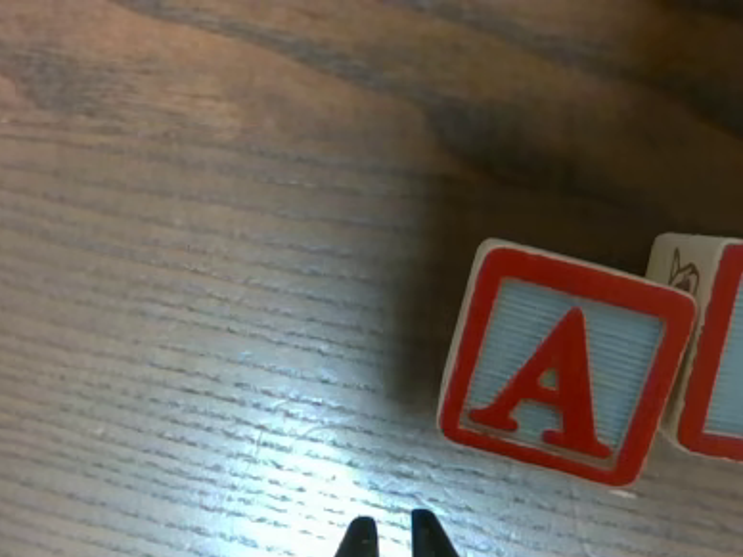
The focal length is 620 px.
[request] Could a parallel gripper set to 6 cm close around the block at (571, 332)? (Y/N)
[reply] Y
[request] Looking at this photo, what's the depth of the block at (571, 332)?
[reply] 8.4 cm
